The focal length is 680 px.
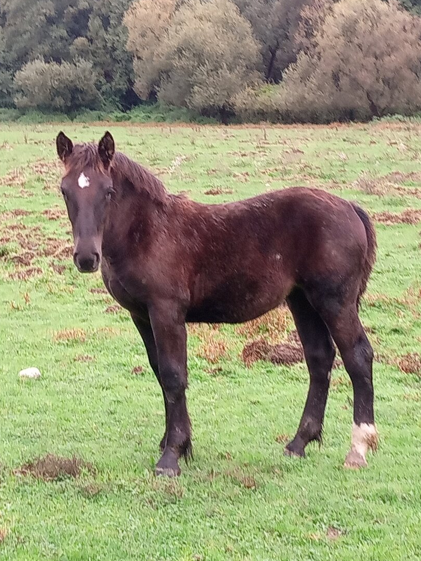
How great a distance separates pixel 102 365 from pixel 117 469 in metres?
2.86

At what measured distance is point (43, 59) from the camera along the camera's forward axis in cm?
6185

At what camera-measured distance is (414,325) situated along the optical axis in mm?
9426

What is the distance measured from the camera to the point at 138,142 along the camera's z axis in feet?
100

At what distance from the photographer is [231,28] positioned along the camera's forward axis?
50.7 metres

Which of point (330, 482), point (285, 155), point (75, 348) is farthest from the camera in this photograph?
point (285, 155)

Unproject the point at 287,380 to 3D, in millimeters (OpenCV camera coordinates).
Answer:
(883, 1149, 7792)

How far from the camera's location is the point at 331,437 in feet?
20.4

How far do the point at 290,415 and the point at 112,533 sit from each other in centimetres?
272

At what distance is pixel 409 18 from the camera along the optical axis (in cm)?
4249

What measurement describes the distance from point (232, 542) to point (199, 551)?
24cm

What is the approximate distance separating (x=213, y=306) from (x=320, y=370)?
1171mm

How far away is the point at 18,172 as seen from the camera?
22.5 m

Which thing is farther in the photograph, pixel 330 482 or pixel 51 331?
pixel 51 331

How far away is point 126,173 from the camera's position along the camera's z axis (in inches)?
217

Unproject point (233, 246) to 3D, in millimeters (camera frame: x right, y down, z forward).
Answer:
(197, -291, 5740)

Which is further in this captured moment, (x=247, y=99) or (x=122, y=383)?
(x=247, y=99)

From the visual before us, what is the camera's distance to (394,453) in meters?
5.79

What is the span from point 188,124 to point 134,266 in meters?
43.2

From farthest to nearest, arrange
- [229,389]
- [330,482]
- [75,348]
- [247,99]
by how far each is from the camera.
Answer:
[247,99] > [75,348] > [229,389] > [330,482]

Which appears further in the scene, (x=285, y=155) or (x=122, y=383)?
(x=285, y=155)

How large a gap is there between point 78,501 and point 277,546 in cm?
151

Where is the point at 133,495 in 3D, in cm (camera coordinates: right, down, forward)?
(-57, 160, 503)
